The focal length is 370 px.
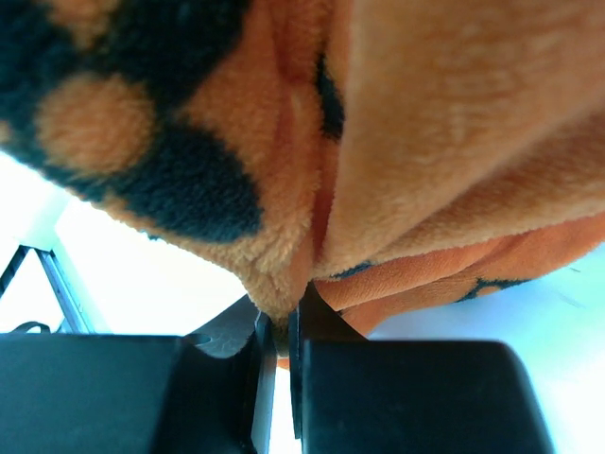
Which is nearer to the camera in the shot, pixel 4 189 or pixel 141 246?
pixel 141 246

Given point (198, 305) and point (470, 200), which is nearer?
point (470, 200)

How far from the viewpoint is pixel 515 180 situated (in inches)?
2.55

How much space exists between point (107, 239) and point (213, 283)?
20.2 centimetres

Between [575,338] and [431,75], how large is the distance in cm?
15.9

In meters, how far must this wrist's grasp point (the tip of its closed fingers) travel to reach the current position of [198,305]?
0.169

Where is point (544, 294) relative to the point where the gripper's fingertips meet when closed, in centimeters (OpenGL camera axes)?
(11.6, -1.2, -1.7)

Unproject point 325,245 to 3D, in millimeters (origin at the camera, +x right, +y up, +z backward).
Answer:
(5, -3, -80)

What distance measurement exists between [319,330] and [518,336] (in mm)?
129

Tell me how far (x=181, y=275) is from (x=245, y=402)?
0.279m

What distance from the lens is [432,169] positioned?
0.059 m

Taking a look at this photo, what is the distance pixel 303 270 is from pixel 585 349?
142mm

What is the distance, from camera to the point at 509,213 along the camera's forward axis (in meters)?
0.069

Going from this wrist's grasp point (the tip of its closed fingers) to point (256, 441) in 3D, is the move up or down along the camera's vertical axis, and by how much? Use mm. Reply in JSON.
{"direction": "down", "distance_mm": 26}

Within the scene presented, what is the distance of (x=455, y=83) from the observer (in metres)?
0.049

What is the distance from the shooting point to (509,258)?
156mm

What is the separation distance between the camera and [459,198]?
0.069 metres

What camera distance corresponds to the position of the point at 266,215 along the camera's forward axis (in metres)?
0.067

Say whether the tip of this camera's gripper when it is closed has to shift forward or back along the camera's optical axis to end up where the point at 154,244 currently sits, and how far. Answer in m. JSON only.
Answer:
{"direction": "forward", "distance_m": 0.214}

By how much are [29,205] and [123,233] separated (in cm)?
23.6

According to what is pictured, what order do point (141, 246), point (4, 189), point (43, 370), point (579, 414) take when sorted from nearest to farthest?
point (43, 370), point (579, 414), point (141, 246), point (4, 189)

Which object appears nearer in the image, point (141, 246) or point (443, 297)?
point (443, 297)

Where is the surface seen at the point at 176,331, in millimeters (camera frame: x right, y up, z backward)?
(-103, -80, -299)

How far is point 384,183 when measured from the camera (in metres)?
0.063

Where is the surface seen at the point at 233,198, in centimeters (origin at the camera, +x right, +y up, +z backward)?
(-1.2, 0.6, -6.3)

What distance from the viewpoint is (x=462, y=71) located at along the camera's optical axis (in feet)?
0.155

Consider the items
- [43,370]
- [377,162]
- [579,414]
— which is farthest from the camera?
[579,414]
